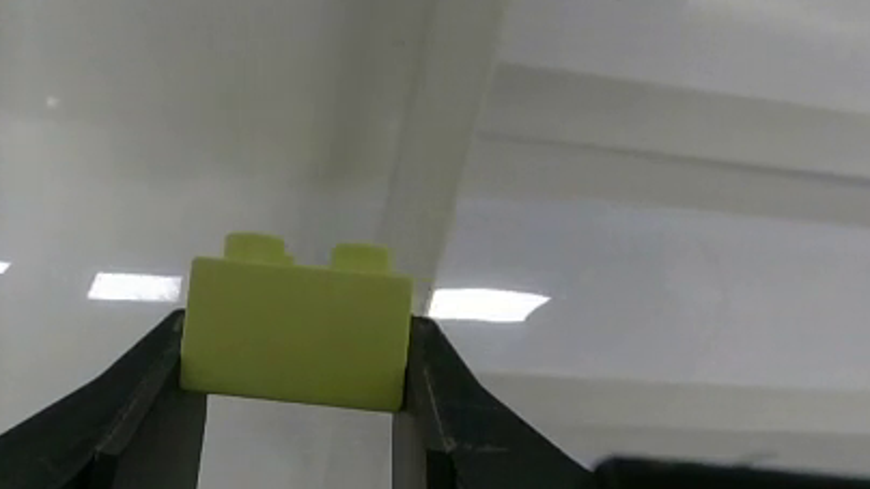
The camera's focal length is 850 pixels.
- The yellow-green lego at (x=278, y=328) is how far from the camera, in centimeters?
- 12.0 cm
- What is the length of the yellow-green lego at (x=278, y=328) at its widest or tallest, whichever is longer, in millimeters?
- 31 mm
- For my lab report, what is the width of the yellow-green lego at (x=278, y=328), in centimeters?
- 1.9 cm
